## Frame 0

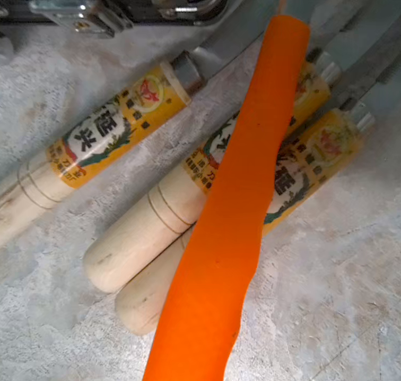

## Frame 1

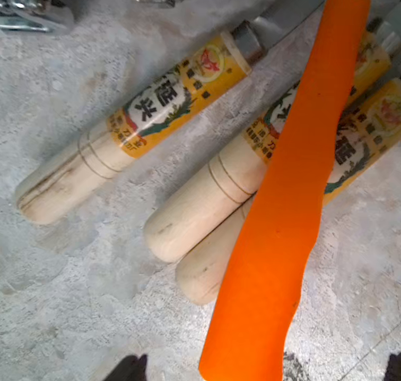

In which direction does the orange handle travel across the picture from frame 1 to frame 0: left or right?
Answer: left
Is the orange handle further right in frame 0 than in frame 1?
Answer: no
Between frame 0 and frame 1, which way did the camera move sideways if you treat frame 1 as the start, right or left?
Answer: right
